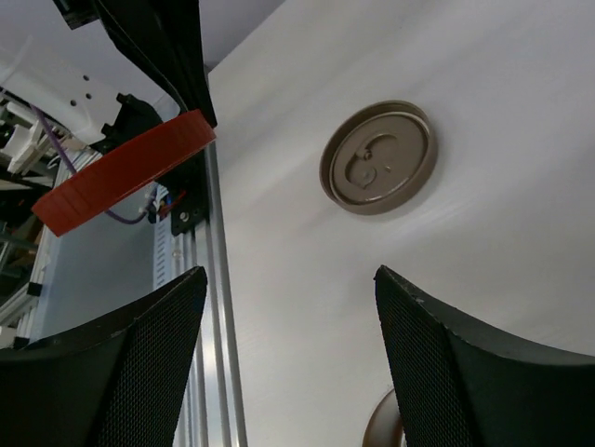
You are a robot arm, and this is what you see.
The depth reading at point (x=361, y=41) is 45 centimeters.
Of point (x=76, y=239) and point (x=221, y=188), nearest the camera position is point (x=221, y=188).
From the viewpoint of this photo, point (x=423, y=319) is 10 centimeters away.
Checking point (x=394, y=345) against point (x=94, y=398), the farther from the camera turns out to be point (x=394, y=345).
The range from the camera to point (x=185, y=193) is 54 centimeters.
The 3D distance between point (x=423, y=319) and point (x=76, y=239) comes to 83 centimeters.
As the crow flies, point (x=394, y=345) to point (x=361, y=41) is 42 centimeters.
